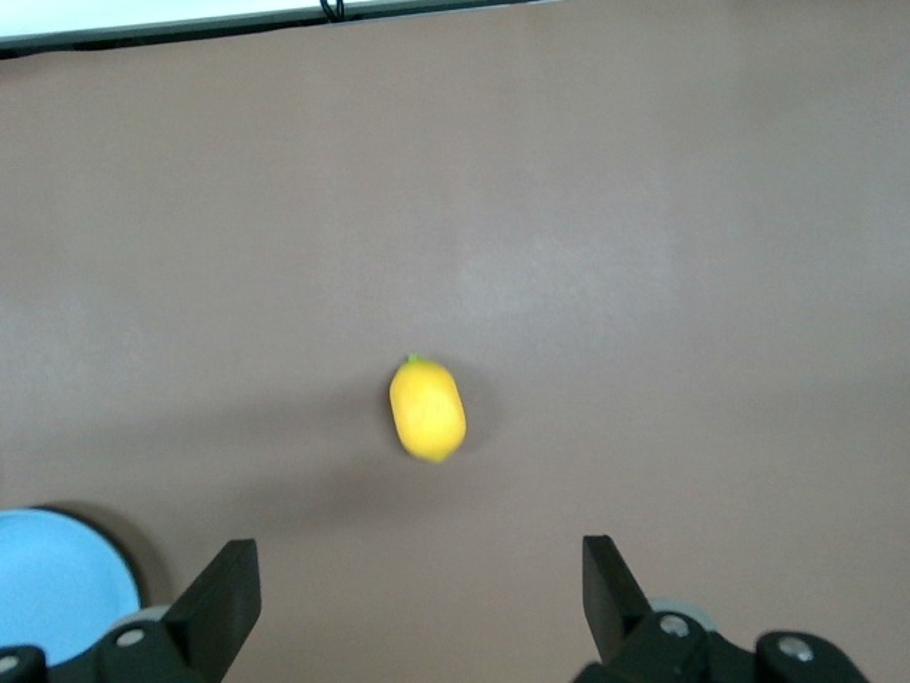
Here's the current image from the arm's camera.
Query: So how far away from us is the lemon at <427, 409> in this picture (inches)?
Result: ~17.2 in
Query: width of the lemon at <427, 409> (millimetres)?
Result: ~57 mm
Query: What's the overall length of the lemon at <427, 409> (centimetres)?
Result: ~9.2 cm
